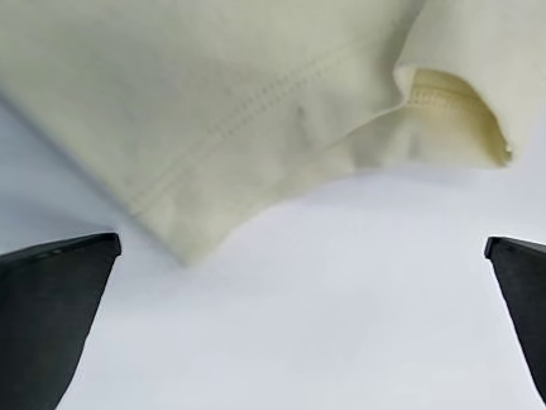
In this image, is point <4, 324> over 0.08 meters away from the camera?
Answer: no
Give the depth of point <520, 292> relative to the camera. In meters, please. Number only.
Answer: 0.08
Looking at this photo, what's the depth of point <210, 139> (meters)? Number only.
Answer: 0.10
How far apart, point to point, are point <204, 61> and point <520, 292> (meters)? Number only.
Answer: 0.09
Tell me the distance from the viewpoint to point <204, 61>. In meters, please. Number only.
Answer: 0.09
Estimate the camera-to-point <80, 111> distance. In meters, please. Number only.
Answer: 0.09
